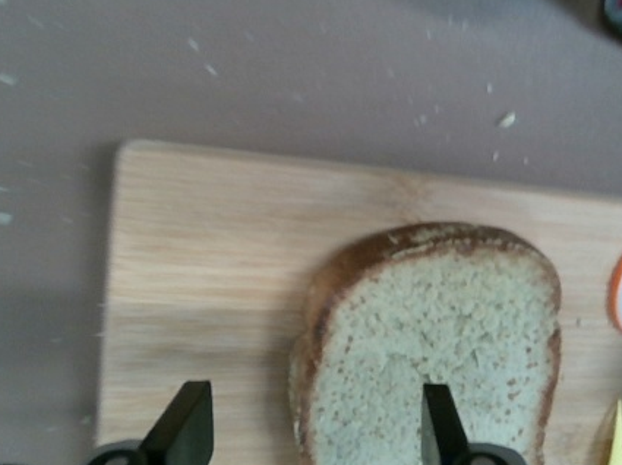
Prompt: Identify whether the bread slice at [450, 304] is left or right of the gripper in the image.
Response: Right

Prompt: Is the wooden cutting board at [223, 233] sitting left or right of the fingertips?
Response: Left

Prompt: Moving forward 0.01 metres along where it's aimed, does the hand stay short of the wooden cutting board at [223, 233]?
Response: Yes

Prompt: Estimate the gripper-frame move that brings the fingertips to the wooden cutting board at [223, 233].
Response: 0.034 metres to the left, 0.047 metres up and 0.034 metres forward

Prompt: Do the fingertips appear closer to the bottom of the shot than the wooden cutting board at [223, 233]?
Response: Yes

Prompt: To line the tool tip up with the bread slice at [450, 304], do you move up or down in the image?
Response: Up

